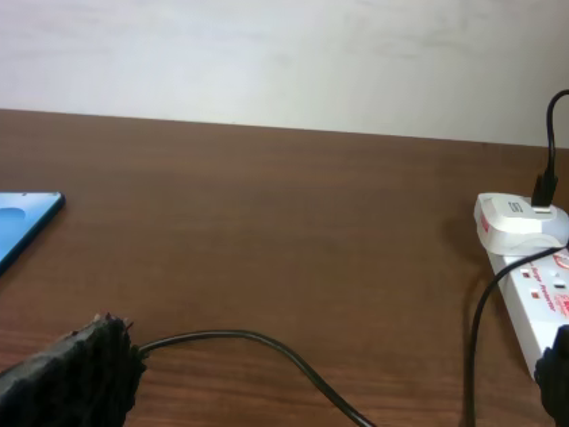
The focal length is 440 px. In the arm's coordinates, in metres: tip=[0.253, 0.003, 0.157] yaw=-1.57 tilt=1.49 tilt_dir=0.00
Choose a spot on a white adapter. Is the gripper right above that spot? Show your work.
White adapter: at (550, 299)
Going straight down, the gripper lands: below the picture
Gap right in the picture ≈ 0.156 m
Gap up in the picture ≈ 0.170 m
Picture right, in the arm's axes = (cos(yaw), sin(yaw)) = (cos(-1.57), sin(-1.57)) = (0.001, -1.000)
Picture up, in the arm's axes = (-sin(yaw), cos(yaw)) = (1.000, 0.001)
Move = gap right * picture right + gap up * picture up = 0.156 * (0.001, -1.000) + 0.170 * (1.000, 0.001) = (0.170, -0.156) m
New position = tip + move = (0.253, 0.003) + (0.170, -0.156) = (0.423, -0.153) m
Distance to move = sqrt(0.170^2 + (-0.156)^2) = 0.231 m
Lined up (within 0.02 m)? 0.231 >= 0.02, so no
